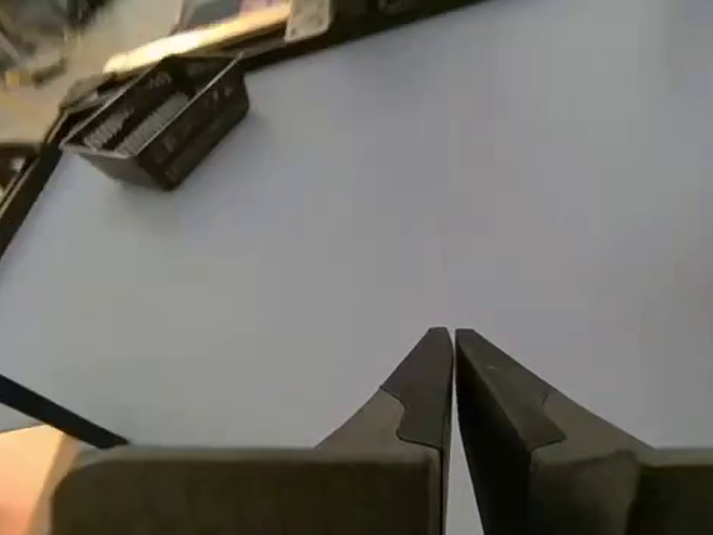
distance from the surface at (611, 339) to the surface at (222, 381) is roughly twenty-three centimetres
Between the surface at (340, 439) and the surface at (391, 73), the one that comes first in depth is the surface at (340, 439).
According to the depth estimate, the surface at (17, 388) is twenty-three centimetres from the camera.
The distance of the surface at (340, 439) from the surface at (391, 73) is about forty-eight centimetres.
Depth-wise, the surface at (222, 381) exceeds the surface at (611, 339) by seven centimetres.
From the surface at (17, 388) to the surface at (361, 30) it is forty-eight centimetres.
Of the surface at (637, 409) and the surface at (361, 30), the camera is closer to the surface at (637, 409).
